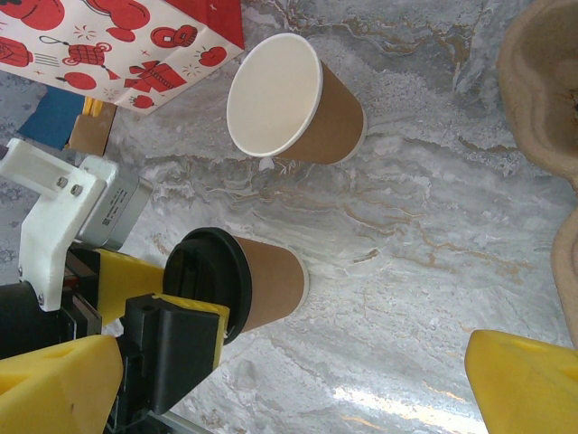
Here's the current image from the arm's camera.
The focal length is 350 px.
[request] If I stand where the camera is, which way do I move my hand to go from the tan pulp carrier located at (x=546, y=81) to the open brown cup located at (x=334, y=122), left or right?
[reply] left
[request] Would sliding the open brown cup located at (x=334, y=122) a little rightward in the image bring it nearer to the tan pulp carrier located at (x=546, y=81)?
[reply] yes
